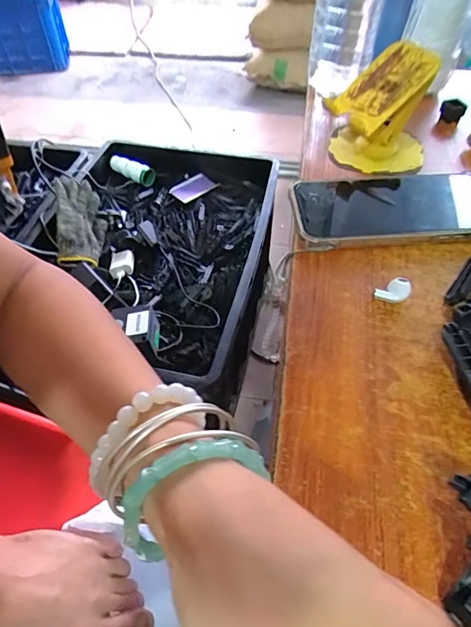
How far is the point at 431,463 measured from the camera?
233mm

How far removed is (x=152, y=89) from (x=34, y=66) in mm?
602

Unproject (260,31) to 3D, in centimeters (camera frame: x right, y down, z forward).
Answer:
(10.6, -121.6, 186.3)

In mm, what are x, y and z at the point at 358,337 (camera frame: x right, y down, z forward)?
(82, 16, 289)

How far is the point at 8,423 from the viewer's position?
445 millimetres

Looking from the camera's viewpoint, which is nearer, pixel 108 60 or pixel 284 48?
pixel 284 48

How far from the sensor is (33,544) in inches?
14.63

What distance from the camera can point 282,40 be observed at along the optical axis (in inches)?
71.50

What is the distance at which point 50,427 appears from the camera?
1.444 feet

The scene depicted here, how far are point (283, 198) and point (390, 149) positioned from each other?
3.483 feet

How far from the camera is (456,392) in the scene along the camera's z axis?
0.855ft

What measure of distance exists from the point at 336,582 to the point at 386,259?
268 mm

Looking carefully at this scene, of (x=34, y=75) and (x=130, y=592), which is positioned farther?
(x=34, y=75)

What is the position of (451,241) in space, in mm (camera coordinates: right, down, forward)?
(171, -57, 342)

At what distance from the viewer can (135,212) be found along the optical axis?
36.33 inches

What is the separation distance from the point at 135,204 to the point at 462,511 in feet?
2.819

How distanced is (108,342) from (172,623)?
0.519 metres

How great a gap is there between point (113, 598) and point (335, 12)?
0.601m

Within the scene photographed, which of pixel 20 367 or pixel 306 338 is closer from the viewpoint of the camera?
pixel 20 367

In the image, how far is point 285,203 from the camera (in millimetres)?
1463

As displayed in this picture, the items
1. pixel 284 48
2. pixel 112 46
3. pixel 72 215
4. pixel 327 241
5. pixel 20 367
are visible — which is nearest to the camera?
pixel 20 367

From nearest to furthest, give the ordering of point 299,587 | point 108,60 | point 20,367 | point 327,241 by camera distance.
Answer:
point 299,587, point 20,367, point 327,241, point 108,60

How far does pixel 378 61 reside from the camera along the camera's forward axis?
39.5 cm
